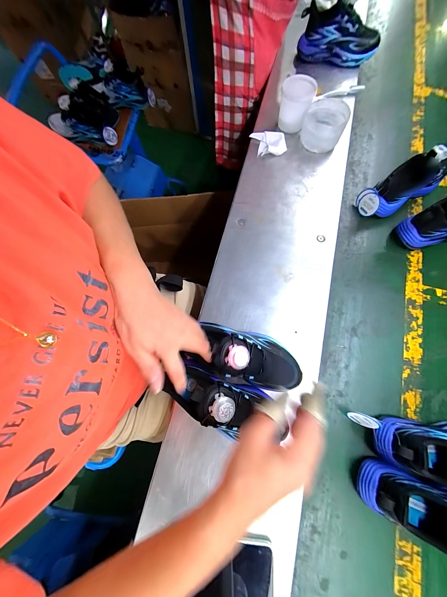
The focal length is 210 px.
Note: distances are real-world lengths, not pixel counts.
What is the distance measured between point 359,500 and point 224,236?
531 mm

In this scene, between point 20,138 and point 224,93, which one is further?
point 224,93

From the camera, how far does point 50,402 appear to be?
165 millimetres

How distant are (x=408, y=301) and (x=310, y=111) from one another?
46.4cm

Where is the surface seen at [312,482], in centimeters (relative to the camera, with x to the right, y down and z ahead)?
(14.9, 30.9, 35.8)

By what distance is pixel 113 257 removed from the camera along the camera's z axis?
0.815 ft

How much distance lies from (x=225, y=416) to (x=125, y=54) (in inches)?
76.41

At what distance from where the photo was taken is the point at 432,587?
1.064 ft

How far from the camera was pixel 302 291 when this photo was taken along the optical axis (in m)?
0.42

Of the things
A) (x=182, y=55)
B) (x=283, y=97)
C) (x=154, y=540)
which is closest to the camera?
(x=154, y=540)

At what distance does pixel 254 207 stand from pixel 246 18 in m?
0.42

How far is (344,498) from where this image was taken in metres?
0.35

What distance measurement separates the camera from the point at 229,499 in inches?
7.02

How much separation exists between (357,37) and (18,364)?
1022mm

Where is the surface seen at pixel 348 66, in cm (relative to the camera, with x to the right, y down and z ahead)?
(36.4, -67.8, 62.4)

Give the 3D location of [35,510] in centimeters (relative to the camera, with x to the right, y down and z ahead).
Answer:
(-15.5, 17.4, 17.6)

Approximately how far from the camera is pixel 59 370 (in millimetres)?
170

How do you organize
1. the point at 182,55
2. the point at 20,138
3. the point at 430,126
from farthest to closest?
1. the point at 182,55
2. the point at 430,126
3. the point at 20,138

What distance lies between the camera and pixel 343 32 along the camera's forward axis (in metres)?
0.58

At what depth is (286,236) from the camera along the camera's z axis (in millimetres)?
459

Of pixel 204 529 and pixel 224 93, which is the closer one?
pixel 204 529

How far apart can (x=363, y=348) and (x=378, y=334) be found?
42mm

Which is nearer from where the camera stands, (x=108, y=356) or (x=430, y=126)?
(x=108, y=356)
